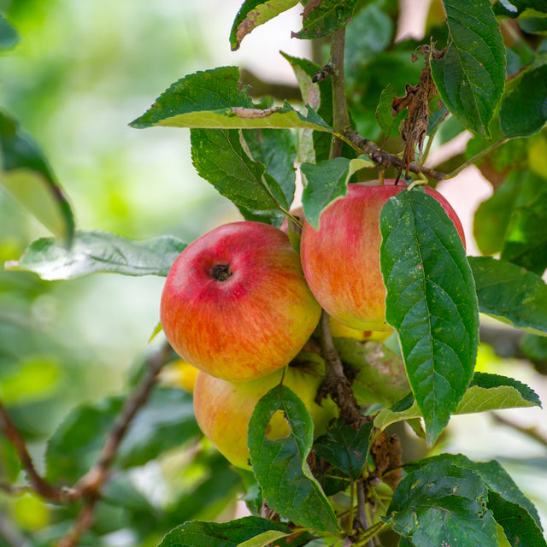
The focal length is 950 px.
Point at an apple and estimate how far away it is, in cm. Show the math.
Location: (353, 254)
Edge pixels: (334, 317), (375, 182)
Apparent span = √((375 - 334)² + (317 - 182)²) = 141 px
True span ≈ 6.3 cm
Depth = focal length × true span / apparent span = 950 × 6.3 / 141 = 42.4 cm
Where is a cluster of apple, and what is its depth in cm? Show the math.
Location: (273, 309)
Edge pixels: (196, 417), (391, 184)
Apparent span = √((391 - 196)² + (417 - 184)²) = 304 px
True span ≈ 14.5 cm
Depth = focal length × true span / apparent span = 950 × 14.5 / 304 = 45.3 cm
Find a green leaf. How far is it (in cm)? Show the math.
Location: (430, 302)
Edge pixels: (413, 190), (438, 434)
Apparent span = √((438 - 413)² + (434 - 190)²) = 245 px
True span ≈ 10.1 cm
Depth = focal length × true span / apparent span = 950 × 10.1 / 245 = 39.2 cm
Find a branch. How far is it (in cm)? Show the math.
Location: (384, 155)
Edge pixels: (339, 134), (444, 179)
Apparent span = √((444 - 339)² + (179 - 134)²) = 114 px
True span ≈ 5.1 cm
Depth = focal length × true span / apparent span = 950 × 5.1 / 114 = 42.5 cm
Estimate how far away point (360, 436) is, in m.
0.456
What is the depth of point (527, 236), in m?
0.588
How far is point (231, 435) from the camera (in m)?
0.482
